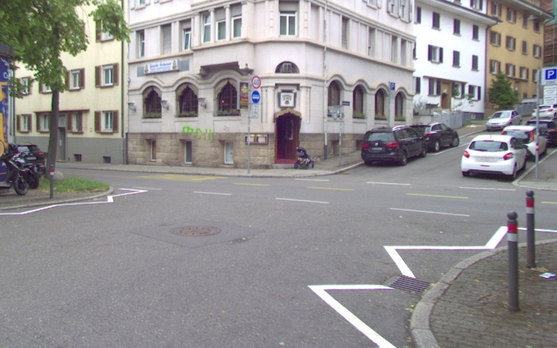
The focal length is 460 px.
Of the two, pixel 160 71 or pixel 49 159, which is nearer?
pixel 160 71

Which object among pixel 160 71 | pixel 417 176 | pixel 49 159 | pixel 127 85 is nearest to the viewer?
pixel 417 176

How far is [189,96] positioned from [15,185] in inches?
489

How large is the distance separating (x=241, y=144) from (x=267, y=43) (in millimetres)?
4920

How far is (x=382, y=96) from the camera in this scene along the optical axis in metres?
30.0

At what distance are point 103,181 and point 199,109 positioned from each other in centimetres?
656

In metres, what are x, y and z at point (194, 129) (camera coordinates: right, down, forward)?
(-4.52, -2.29, 24.25)

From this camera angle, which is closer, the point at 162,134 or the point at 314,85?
the point at 314,85

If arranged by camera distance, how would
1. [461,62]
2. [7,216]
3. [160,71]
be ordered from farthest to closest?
1. [461,62]
2. [160,71]
3. [7,216]

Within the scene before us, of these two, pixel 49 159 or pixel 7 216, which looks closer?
pixel 7 216

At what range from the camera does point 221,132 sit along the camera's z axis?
2329 cm

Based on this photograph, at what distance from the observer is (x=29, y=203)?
448 inches

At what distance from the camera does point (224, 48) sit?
21.9 metres

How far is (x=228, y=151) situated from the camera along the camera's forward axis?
75.2 ft

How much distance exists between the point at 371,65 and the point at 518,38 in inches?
1499

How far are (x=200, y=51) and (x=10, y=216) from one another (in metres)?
14.9

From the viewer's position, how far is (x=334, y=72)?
25.1 m

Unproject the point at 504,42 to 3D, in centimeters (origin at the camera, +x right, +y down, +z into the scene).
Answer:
(2568, -1474, 5519)

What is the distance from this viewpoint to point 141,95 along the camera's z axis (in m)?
26.8

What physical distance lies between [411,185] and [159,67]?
15552 mm

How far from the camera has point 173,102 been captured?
25543mm

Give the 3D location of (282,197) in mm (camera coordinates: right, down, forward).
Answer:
(94, 632, 13139)

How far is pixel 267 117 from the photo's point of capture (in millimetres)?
21248
